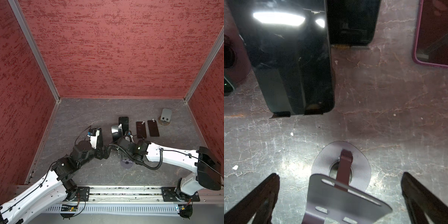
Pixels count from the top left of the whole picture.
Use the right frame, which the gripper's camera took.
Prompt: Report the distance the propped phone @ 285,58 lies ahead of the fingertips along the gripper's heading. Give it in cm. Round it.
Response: 5 centimetres

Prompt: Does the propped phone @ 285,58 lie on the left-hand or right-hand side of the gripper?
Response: left

